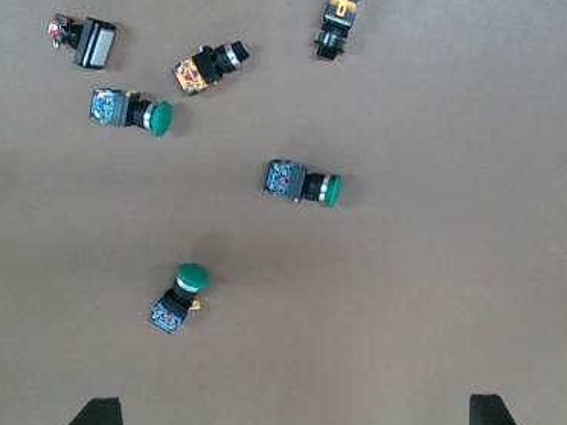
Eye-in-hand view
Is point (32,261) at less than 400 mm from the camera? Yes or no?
no
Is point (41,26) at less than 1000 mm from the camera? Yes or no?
yes
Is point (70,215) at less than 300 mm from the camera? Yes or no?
no
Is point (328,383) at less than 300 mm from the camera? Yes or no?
no
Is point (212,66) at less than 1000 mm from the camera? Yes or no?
yes
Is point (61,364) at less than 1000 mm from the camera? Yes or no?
yes
